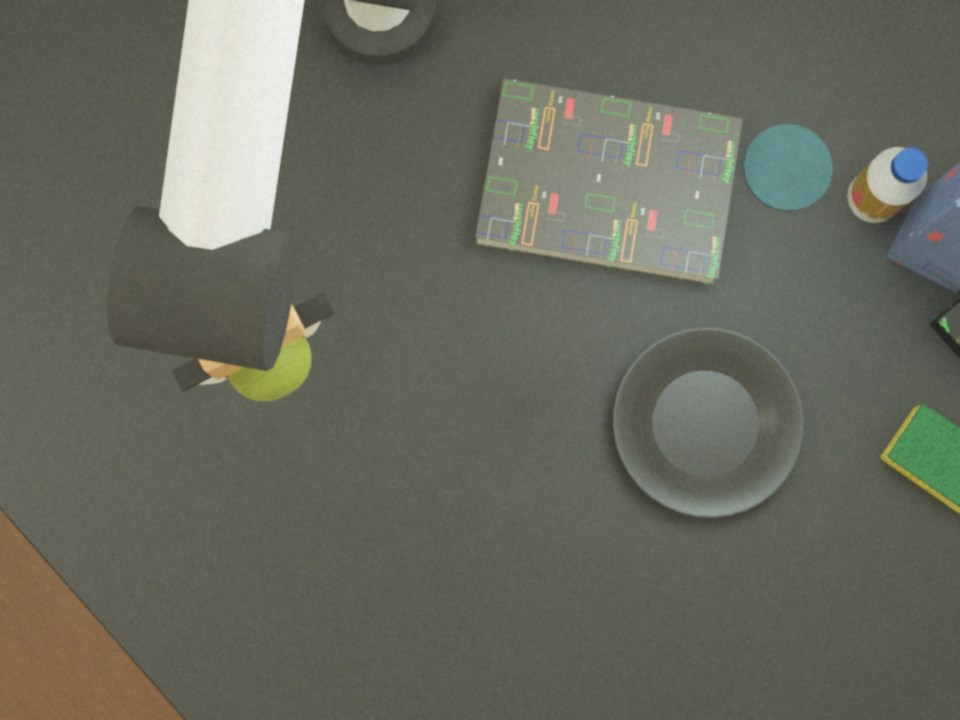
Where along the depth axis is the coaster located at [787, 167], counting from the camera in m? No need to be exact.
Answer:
approx. 1.4 m
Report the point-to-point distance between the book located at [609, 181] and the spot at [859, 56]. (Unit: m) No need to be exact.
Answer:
approx. 0.3 m
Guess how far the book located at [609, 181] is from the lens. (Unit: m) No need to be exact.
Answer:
approx. 1.4 m
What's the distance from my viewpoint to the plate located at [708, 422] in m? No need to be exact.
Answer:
approx. 1.4 m
